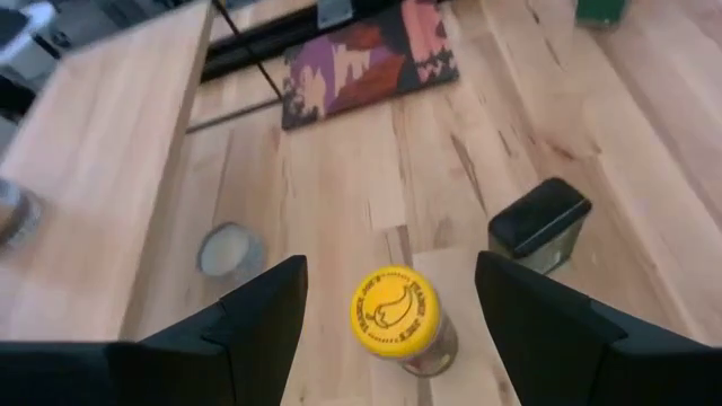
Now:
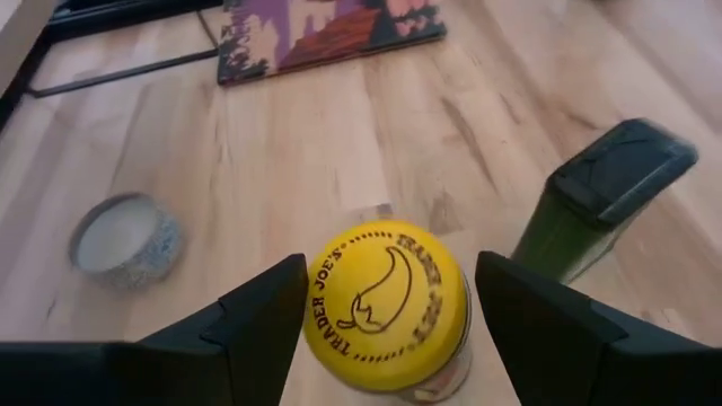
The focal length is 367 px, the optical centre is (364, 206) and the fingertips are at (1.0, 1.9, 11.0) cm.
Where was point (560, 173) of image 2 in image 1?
[497, 219]
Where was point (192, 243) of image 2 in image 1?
[272, 256]
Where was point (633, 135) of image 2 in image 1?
[548, 191]
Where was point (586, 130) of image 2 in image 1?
[565, 159]
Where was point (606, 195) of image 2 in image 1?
[522, 235]
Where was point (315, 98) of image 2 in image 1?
[355, 138]
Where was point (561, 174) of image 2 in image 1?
[497, 220]
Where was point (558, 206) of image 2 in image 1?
[496, 241]
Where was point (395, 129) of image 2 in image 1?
[414, 162]
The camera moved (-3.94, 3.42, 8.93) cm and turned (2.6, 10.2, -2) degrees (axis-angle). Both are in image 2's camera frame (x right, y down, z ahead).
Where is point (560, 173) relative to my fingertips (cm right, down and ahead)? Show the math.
Same point in image 1: (497, 219)
Lens distortion: small
Without the rotation = (497, 219) rotated by (-2.6, -10.2, 2) degrees = (426, 238)
Parallax in x = 426 - 560 = -134 px
Pixels from centre = 426 - 364 = 62 px
Depth = (focal length * move right - pixels from centre * move ahead) / parallax = (367 * (-3.94) - 62 * 8.93) / (-134) = (-1445.98 - 553.66) / (-134) = -1999.64 / (-134) = 14.9 cm
Right of the camera = (x - centre x) * depth / focal length = (560 - 364) * 14.9 / 367 = 8.0 cm
Down from the camera = (y - centre y) * depth / focal length = (173 - 206) * 14.9 / 367 = -1.3 cm
Offset = (right, down, depth) - fingertips = (8.0, -1.3, 14.9) - (1.0, 1.9, 11.0) = (7.0, -3.2, 3.9) cm
Between the fingers? no
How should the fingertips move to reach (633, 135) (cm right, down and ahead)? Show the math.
Same point in image 1: (548, 191)
Lens distortion: small
Without the rotation = (548, 191) rotated by (-2.6, -10.2, 2) degrees = (472, 213)
Parallax in x = 472 - 633 = -161 px
Pixels from centre = 472 - 364 = 108 px
Depth = (focal length * move right - pixels from centre * move ahead) / parallax = (367 * (-3.94) - 108 * 8.93) / (-161) = (-1445.98 - 964.44) / (-161) = -2410.42 / (-161) = 15.0 cm
Right of the camera ~ 11.2 cm
Down from the camera ~ -2.9 cm
Offset = (right, down, depth) - fingertips = (11.2, -2.9, 15.0) - (1.0, 1.9, 11.0) = (10.2, -4.8, 4.0) cm
Between the fingers? no
